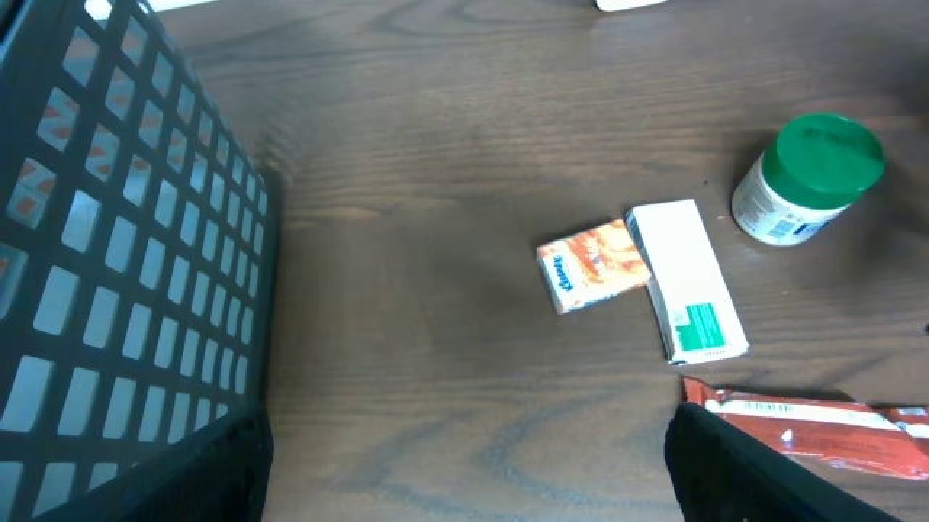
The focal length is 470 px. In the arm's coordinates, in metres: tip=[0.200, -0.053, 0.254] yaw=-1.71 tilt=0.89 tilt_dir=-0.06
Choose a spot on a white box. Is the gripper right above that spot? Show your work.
White box: pixel (691, 302)
Going straight down, the gripper lands at: (502, 463)
Error right in the image ≈ 0.142 m
Error up in the image ≈ 0.109 m
Image right, in the arm's axes = (cos(yaw), sin(yaw)) = (cos(-1.71), sin(-1.71)) = (-0.139, -0.990)
Image up, in the arm's axes = (-sin(yaw), cos(yaw)) = (0.990, -0.139)
Move = error right * image right + error up * image up = 0.142 * (-0.139, -0.990) + 0.109 * (0.990, -0.139) = (0.088, -0.156) m
New position = tip + move = (0.200, -0.053) + (0.088, -0.156) = (0.288, -0.209) m
Distance to move = sqrt(0.088^2 + (-0.156)^2) = 0.179 m
Lined up (within 0.02 m)? 0.179 >= 0.02, so no
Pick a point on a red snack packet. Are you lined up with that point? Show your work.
Red snack packet: pixel (836, 432)
Going straight down, the gripper lands at: (502, 463)
Error right in the image ≈ 0.229 m
Error up in the image ≈ 0.019 m
Image right, in the arm's axes = (cos(yaw), sin(yaw)) = (cos(-1.71), sin(-1.71)) = (-0.139, -0.990)
Image up, in the arm's axes = (-sin(yaw), cos(yaw)) = (0.990, -0.139)
Move = error right * image right + error up * image up = 0.229 * (-0.139, -0.990) + 0.019 * (0.990, -0.139) = (-0.013, -0.229) m
New position = tip + move = (0.200, -0.053) + (-0.013, -0.229) = (0.187, -0.282) m
Distance to move = sqrt((-0.013)^2 + (-0.229)^2) = 0.229 m
Lined up (within 0.02 m)? 0.229 >= 0.02, so no
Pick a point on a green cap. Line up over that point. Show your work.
Green cap: pixel (823, 157)
Going straight down, the gripper lands at: (502, 463)
Error right in the image ≈ 0.223 m
Error up in the image ≈ 0.188 m
Image right, in the arm's axes = (cos(yaw), sin(yaw)) = (cos(-1.71), sin(-1.71)) = (-0.139, -0.990)
Image up, in the arm's axes = (-sin(yaw), cos(yaw)) = (0.990, -0.139)
Move = error right * image right + error up * image up = 0.223 * (-0.139, -0.990) + 0.188 * (0.990, -0.139) = (0.155, -0.247) m
New position = tip + move = (0.200, -0.053) + (0.155, -0.247) = (0.355, -0.300) m
Distance to move = sqrt(0.155^2 + (-0.247)^2) = 0.292 m
Lined up before the move (within 0.02 m)? 0.292 >= 0.02, so no
